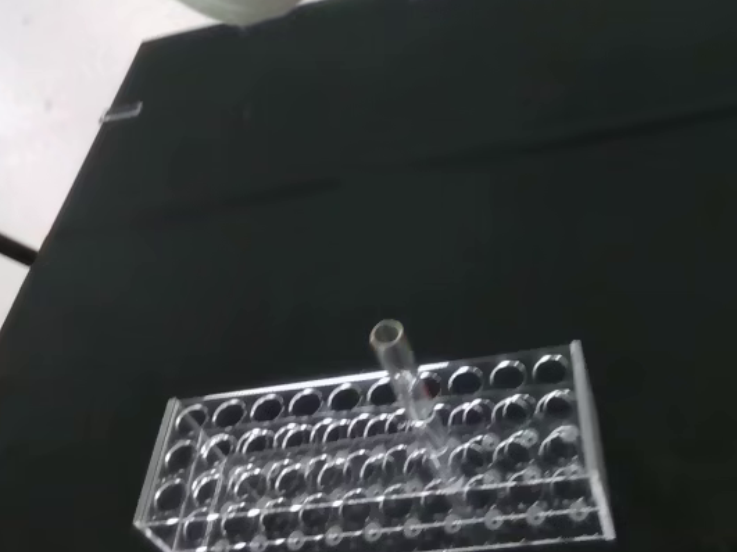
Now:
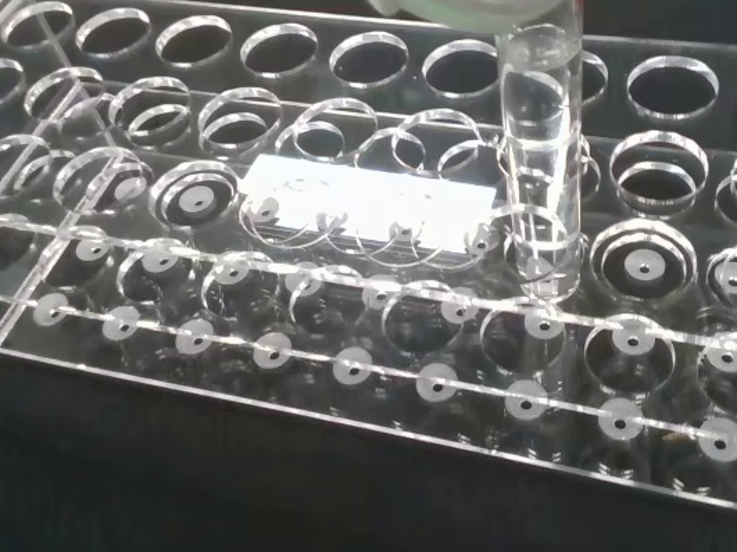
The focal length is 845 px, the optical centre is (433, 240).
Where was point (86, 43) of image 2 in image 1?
[217, 422]
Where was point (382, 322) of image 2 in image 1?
[380, 507]
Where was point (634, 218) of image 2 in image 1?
[466, 439]
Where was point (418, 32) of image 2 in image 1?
[361, 380]
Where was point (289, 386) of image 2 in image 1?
[344, 551]
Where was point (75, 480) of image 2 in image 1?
out of view
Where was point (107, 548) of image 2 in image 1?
out of view
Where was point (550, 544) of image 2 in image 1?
out of view
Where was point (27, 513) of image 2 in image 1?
out of view
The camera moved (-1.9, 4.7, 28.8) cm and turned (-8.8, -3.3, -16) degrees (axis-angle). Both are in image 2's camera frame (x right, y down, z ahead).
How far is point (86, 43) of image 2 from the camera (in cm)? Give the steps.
Same point in image 1: (217, 422)
Lens distortion: small
Without the rotation = (217, 422) rotated by (8.8, 3.3, 16) degrees = (248, 232)
Disparity in y = 232 - 43 = 189 px
Pixels from centre = 232 - 240 = -8 px
Depth = (focal length * move down - pixels from centre * move ahead) / disparity = (845 * 4.7 - (-8) * 28.8) / 189 = (3971.5 - (-230.4)) / 189 = 4201.9 / 189 = 22.2 cm
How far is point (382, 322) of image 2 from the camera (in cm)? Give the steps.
Same point in image 1: (380, 507)
Lens distortion: small
Without the rotation = (380, 507) rotated by (8.8, 3.3, 16) degrees = (378, 354)
Disparity in y = 354 - 322 = 32 px
Pixels from centre = 354 - 240 = 114 px
Depth = (focal length * move down - pixels from centre * move ahead) / disparity = (845 * 4.7 - 114 * 28.8) / 32 = (3971.5 - 3283.2) / 32 = 688.3 / 32 = 21.5 cm
